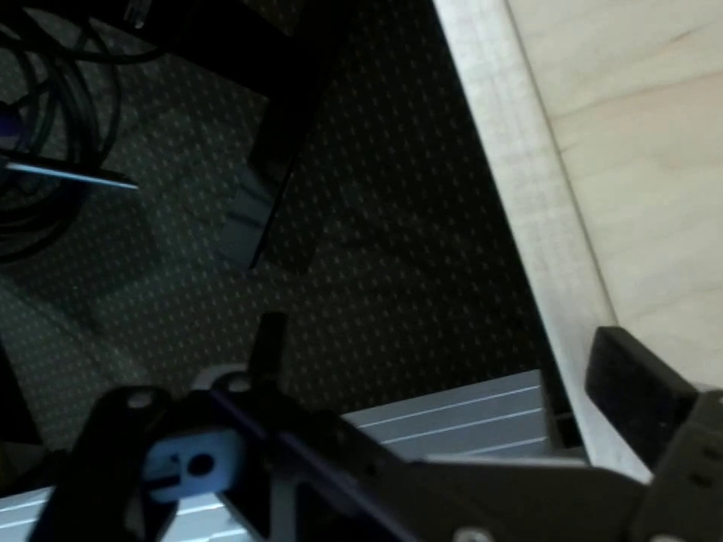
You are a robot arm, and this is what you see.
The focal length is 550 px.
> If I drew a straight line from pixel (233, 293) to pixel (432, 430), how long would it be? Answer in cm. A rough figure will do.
53 cm.
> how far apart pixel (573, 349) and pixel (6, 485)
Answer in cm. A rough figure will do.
144 cm.
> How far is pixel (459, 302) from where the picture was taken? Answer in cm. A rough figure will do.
91 cm.
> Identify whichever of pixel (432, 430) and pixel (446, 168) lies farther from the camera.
Pixel (446, 168).
